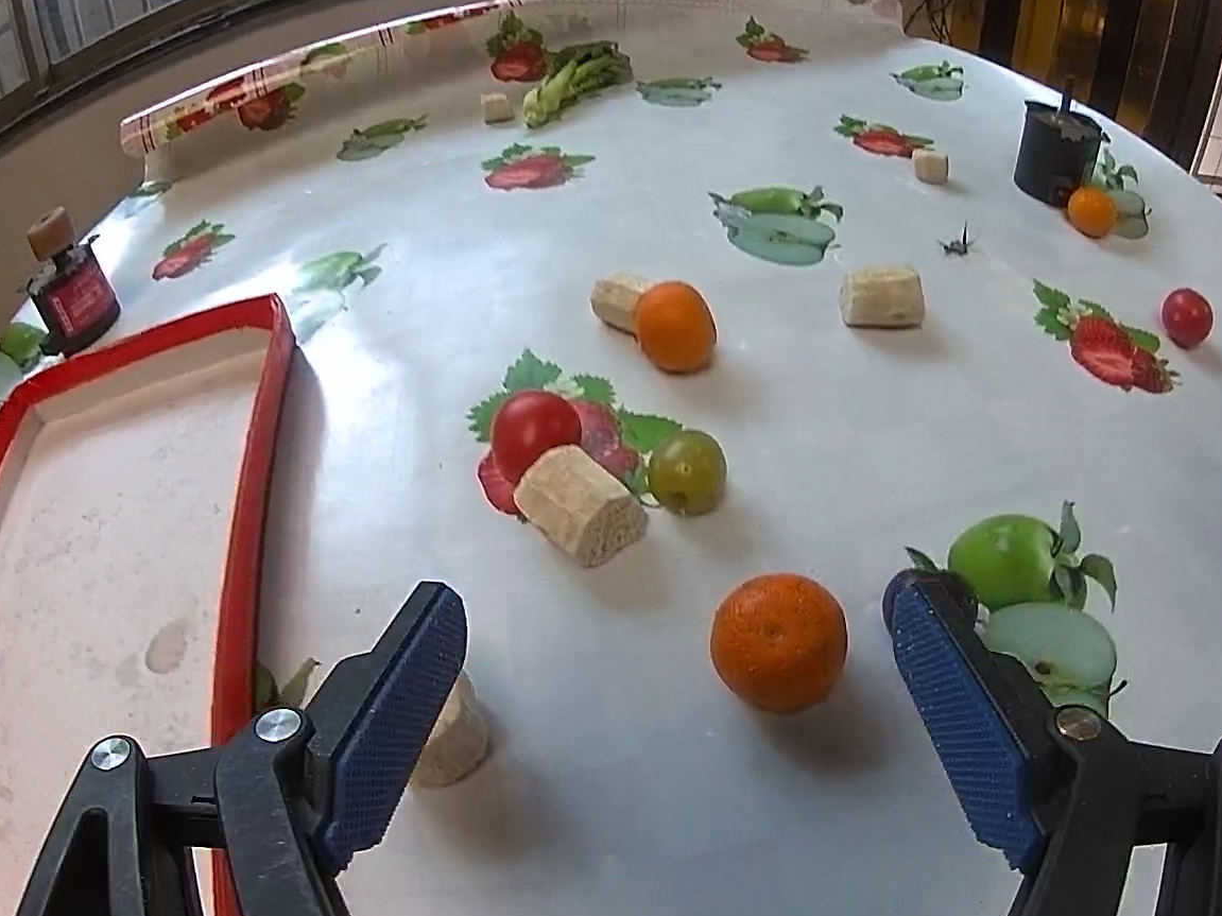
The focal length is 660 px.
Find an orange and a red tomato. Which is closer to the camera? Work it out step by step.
Orange: pixel (777, 635), depth ≈ 15.3 cm
Red tomato: pixel (530, 424), depth ≈ 21.3 cm
Comparison: 15.3 < 21.3
Closer: orange
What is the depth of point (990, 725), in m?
0.074
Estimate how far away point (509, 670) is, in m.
0.176
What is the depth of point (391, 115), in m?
0.538
